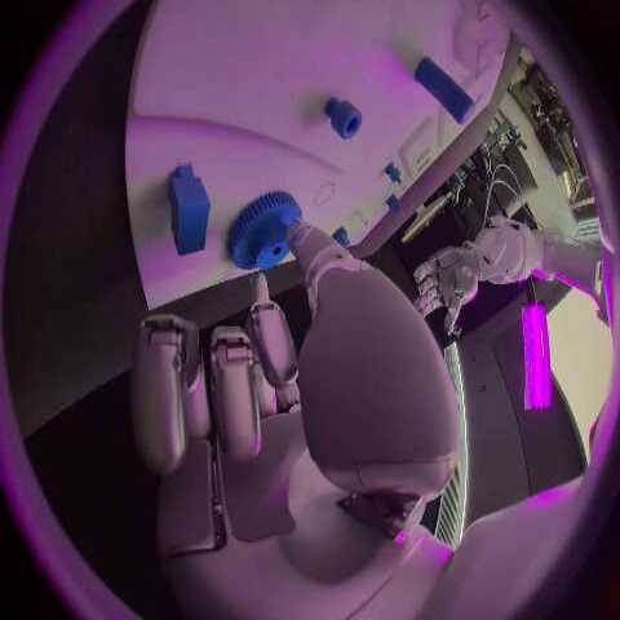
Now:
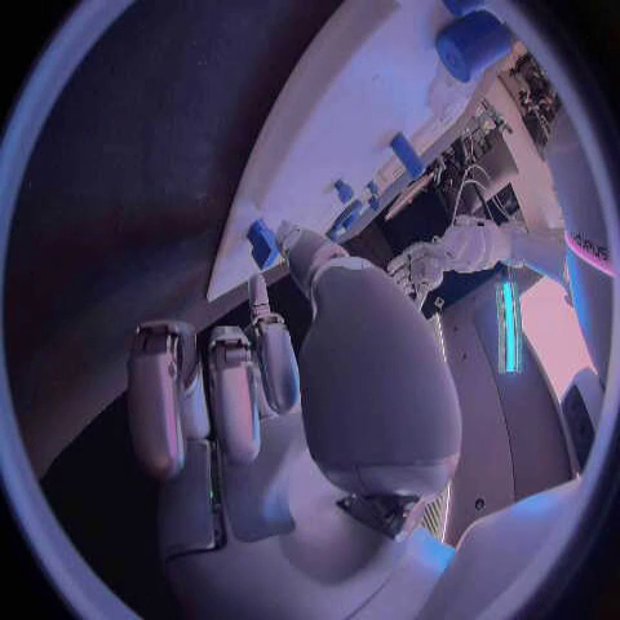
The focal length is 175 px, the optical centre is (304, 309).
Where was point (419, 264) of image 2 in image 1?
[449, 272]
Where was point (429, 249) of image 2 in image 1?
[460, 255]
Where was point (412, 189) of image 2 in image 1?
[429, 210]
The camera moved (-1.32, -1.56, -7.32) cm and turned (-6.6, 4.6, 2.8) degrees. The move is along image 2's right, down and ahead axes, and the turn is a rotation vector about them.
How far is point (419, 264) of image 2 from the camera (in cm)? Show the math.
Same point in image 1: (449, 272)
Lens distortion: too large to triangulate
Depth ≈ 36.0 cm
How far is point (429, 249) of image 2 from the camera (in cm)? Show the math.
Same point in image 1: (460, 255)
Lens distortion: too large to triangulate
Depth ≈ 34.2 cm
